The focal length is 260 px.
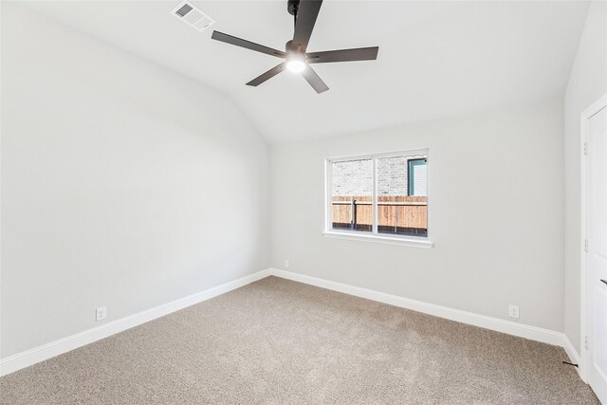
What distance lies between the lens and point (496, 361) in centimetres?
222

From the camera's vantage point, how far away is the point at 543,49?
2135 millimetres

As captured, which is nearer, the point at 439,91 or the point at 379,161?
the point at 439,91

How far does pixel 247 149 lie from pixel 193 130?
3.05 ft

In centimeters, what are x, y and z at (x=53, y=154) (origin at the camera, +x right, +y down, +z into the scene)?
(-220, -43, 231)

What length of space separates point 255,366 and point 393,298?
1983 millimetres

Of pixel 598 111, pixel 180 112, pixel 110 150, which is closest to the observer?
pixel 598 111

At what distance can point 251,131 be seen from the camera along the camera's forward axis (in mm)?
4266

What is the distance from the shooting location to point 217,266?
3746 millimetres

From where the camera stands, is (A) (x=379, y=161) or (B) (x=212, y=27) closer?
(B) (x=212, y=27)

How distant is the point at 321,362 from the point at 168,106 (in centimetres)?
321

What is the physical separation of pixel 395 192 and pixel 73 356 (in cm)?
383

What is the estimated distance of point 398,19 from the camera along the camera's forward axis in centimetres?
216

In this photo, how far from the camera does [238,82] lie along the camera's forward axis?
339 cm

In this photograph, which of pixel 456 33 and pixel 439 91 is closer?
pixel 456 33

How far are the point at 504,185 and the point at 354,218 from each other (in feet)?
6.17

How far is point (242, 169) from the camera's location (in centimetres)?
412

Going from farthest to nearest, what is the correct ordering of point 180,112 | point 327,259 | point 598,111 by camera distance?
point 327,259
point 180,112
point 598,111

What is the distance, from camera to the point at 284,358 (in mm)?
2312

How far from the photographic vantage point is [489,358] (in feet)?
7.41

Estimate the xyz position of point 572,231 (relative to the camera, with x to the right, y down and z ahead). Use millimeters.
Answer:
(2302, 252, 2246)

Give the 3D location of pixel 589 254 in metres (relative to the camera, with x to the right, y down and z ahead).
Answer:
(2.11, 0.38, 1.93)

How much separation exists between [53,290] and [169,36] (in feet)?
8.40
